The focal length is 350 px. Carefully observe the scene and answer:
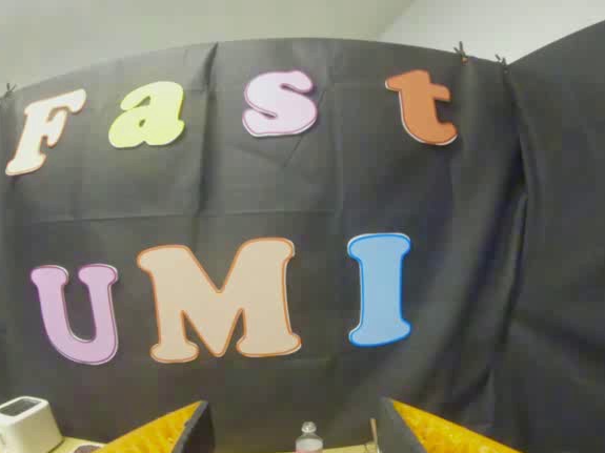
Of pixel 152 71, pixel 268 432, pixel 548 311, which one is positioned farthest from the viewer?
pixel 152 71

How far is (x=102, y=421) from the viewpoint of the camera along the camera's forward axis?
0.655 meters

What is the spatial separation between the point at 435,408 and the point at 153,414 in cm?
75.8

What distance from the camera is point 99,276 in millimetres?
705

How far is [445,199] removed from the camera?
0.823 meters

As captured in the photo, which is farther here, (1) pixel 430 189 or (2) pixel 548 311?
(1) pixel 430 189

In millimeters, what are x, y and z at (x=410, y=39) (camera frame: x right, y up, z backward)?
(575, 1158, -1482)

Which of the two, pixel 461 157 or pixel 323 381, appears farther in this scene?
pixel 461 157

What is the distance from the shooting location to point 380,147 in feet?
2.690

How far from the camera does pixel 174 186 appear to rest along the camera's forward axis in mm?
761

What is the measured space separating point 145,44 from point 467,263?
1.824 meters

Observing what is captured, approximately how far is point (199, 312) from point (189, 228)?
223 millimetres

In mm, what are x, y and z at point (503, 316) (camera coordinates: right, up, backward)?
(535, -252, -746)

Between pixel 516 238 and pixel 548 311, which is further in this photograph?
pixel 516 238

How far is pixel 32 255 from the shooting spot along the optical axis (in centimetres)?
69.4

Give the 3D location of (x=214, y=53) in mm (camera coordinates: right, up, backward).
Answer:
(-241, 568, -819)

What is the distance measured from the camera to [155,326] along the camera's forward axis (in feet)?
2.332

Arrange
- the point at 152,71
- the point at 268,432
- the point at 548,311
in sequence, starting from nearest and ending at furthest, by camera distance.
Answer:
the point at 548,311, the point at 268,432, the point at 152,71

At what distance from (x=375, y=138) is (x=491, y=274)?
1.652 ft

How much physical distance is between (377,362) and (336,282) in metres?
0.256

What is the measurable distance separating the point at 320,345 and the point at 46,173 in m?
0.900

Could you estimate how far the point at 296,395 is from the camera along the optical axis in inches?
28.72

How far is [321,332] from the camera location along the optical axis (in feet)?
2.472
